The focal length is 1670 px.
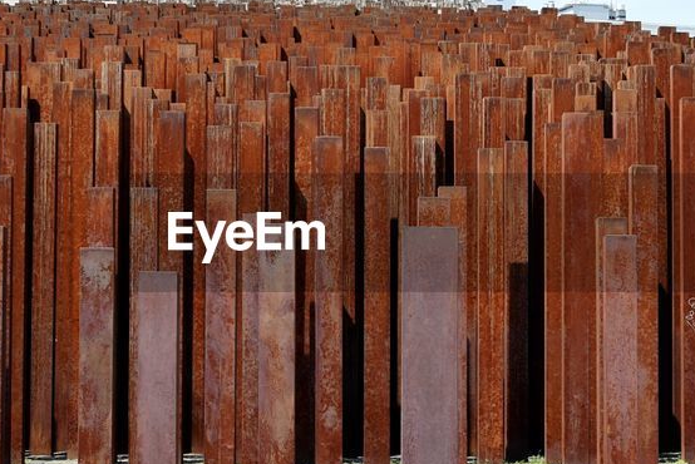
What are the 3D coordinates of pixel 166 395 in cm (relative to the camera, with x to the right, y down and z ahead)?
(-79, 71, 726)

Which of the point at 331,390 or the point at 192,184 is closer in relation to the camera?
the point at 331,390

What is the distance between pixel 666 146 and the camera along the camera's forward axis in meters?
11.1

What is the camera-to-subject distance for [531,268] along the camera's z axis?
10.7 metres

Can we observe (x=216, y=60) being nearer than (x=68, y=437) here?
No

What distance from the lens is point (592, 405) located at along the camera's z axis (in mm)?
9677

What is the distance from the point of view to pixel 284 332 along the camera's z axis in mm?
7591

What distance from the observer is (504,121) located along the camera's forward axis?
1081 centimetres

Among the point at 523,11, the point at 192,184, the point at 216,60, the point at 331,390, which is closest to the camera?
the point at 331,390

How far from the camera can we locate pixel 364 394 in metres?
9.81

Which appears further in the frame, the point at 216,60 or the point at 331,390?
the point at 216,60

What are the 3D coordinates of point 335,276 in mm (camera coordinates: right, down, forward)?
(-69, 258, 9658)

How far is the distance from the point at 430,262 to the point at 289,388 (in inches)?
66.1

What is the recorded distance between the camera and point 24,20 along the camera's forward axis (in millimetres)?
20054

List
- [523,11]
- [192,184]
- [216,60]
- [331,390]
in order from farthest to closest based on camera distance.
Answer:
[523,11], [216,60], [192,184], [331,390]

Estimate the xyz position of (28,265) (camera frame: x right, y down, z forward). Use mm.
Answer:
(-2033, 212, 10654)

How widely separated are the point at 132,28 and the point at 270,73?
5912mm

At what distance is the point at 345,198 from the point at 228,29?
711 cm

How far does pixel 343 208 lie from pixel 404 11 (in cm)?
1272

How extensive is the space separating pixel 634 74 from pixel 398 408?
292 cm

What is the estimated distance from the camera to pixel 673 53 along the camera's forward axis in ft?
45.3

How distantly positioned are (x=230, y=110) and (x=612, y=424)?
11.5 ft

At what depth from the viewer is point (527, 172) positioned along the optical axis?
10.4 meters
